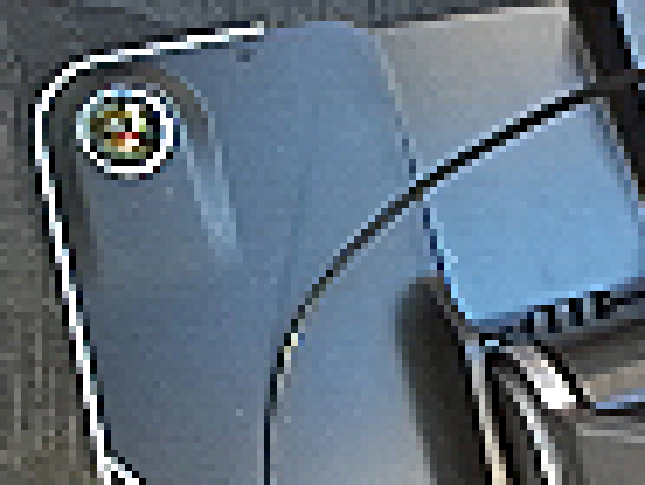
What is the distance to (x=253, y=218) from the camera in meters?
0.417

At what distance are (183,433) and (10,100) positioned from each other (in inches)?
17.56

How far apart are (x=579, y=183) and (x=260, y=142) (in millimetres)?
227

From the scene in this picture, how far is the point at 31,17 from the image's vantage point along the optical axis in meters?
0.694

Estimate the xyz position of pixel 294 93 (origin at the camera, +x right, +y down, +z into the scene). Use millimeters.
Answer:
(-17, -100, 433)

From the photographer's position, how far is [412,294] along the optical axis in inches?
16.01

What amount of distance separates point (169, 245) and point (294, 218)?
0.264 ft

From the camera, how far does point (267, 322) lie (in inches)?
15.91

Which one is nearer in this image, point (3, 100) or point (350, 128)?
point (350, 128)

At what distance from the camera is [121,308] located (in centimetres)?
40.4

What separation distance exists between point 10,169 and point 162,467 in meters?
0.409

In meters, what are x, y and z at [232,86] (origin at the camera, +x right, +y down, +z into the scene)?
(-0.058, -0.102, 0.431)

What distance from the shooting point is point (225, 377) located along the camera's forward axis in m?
0.397

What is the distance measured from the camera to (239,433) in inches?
15.35

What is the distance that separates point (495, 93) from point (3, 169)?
1.617 feet

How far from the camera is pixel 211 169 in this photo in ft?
1.382

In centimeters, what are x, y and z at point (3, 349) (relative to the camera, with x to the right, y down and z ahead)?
(-31.2, 10.8, 65.5)

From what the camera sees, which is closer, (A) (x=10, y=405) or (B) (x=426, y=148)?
(B) (x=426, y=148)

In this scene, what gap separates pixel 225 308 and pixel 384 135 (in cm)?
15.8

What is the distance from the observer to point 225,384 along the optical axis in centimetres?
39.6
